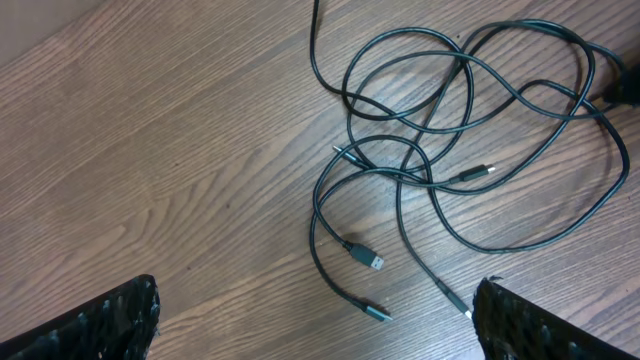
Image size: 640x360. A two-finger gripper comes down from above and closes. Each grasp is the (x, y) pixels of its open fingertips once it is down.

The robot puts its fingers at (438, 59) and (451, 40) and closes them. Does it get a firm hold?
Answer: No

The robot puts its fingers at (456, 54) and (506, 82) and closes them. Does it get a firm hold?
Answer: No

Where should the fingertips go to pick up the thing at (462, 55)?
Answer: [[470, 77], [486, 56]]

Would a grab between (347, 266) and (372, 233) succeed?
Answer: Yes

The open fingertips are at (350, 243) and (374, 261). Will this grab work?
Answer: No

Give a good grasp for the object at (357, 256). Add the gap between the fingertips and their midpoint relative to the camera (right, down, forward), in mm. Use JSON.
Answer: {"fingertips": [[346, 265], [370, 232]], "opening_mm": 41, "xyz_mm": [38, 71, 336]}

